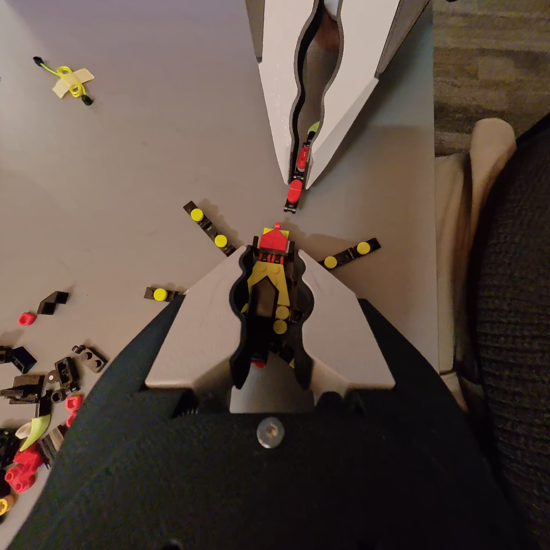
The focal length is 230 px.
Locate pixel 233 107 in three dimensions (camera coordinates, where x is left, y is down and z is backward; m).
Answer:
(0.035, -0.140, -0.192)

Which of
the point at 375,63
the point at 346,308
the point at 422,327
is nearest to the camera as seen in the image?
the point at 346,308

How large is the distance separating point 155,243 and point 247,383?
0.116 metres

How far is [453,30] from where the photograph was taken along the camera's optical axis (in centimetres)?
114.4

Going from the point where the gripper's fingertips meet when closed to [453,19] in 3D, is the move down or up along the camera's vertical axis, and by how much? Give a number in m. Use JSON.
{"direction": "up", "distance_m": 1.271}

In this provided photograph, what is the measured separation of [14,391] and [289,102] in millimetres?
229

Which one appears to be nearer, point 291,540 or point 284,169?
point 291,540

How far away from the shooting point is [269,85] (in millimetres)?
129

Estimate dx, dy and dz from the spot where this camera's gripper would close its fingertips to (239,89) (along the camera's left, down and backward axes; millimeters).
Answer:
(30, -144, -44)

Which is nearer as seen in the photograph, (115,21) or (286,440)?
(286,440)

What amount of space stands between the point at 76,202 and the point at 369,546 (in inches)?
9.37

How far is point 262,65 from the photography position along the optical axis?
0.125 metres

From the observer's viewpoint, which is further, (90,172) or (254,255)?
(90,172)

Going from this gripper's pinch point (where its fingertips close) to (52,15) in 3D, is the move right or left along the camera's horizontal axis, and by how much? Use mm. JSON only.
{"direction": "left", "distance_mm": 217}

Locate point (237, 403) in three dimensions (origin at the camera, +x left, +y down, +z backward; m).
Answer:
(0.023, 0.078, -0.140)

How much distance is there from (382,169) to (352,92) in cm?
7.0

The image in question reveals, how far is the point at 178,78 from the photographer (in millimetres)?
201

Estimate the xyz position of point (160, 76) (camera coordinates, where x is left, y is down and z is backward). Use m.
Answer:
(0.101, -0.174, -0.203)

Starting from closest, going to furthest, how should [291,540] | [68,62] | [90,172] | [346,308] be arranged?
[291,540] → [346,308] → [90,172] → [68,62]

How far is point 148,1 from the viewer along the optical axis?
225 millimetres

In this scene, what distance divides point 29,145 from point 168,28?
0.535 ft

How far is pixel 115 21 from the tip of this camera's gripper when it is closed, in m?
0.281

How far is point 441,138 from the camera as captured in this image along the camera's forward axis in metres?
0.998

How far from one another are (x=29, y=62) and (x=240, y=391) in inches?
13.49

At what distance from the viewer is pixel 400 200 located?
6.61 inches

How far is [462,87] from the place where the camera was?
1.059 metres

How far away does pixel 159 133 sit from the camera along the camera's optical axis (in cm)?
18.9
